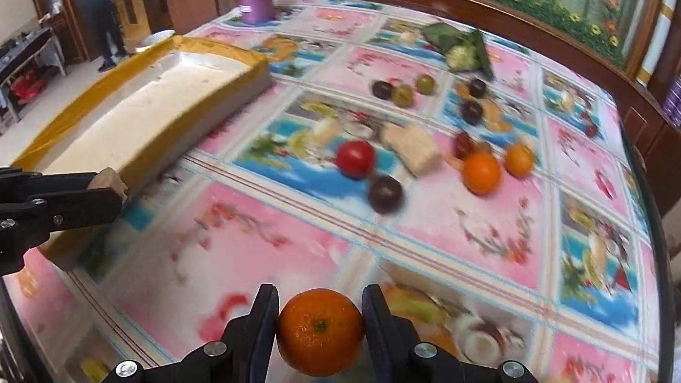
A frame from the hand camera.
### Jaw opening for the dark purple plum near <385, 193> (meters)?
0.026 m wide.

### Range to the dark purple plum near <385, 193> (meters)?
0.202 m or so.

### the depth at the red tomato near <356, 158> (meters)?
Looks like 0.216 m.

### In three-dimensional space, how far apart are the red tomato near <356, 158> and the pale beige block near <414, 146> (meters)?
approx 0.048 m

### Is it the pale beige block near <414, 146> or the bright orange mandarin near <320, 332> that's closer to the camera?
Closer: the bright orange mandarin

